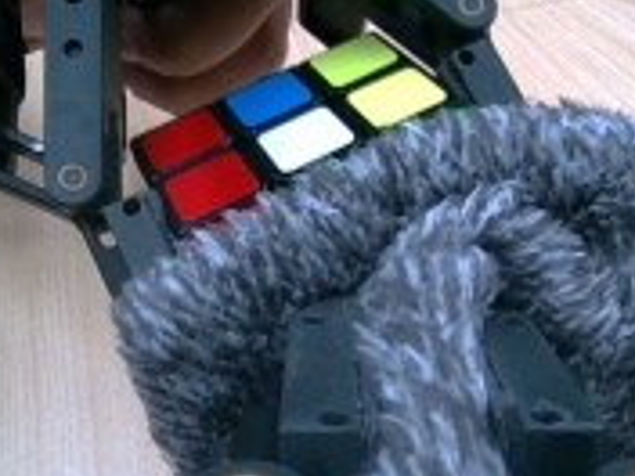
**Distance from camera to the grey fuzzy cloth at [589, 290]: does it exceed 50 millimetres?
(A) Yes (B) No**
A

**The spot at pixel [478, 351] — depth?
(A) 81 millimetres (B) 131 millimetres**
A

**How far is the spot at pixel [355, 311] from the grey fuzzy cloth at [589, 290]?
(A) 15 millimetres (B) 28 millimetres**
B

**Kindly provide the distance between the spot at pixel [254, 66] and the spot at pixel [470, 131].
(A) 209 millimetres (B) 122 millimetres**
B

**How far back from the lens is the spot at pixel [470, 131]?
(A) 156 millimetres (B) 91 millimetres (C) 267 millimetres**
B

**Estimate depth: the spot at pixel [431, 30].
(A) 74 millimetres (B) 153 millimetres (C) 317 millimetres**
B

